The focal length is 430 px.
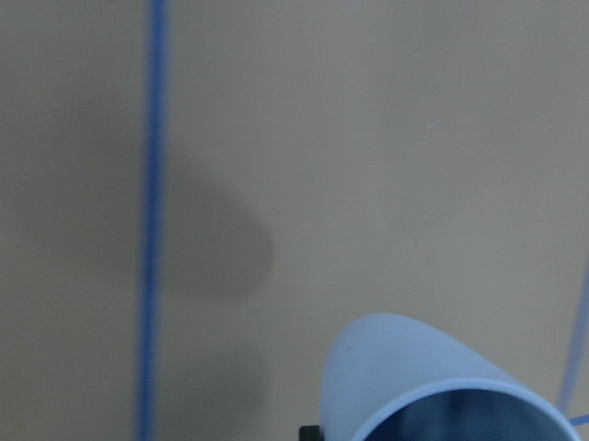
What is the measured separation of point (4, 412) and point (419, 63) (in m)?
0.346

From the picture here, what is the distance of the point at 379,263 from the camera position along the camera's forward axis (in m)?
0.321

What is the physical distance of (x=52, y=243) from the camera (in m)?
0.243

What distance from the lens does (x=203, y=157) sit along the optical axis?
26.2 cm

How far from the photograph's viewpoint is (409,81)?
11.84 inches

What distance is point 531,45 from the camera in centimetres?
33.0

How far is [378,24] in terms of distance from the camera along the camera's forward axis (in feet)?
0.934

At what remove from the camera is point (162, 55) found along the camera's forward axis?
0.800 ft

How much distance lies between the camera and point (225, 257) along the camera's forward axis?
279 millimetres

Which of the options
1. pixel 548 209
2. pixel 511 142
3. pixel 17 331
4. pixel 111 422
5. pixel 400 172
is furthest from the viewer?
pixel 548 209

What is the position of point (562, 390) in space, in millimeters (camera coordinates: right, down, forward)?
(266, 167, 423)

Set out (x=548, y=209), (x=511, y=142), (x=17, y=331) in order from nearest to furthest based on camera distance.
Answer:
1. (x=17, y=331)
2. (x=511, y=142)
3. (x=548, y=209)

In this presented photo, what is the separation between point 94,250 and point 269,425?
17.7 cm

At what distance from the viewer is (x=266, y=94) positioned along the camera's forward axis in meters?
0.268

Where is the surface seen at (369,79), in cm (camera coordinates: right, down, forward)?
(5.0, -9.7, 29.0)

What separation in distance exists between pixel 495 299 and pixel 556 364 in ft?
0.378

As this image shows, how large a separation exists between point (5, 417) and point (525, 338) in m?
0.408

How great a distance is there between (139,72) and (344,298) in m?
0.202

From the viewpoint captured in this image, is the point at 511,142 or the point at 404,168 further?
the point at 511,142

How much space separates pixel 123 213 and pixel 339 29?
178 millimetres

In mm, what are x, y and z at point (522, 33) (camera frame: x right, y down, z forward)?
(173, -145, 325)

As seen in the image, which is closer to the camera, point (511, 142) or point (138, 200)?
point (138, 200)

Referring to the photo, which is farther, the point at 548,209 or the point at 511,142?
the point at 548,209
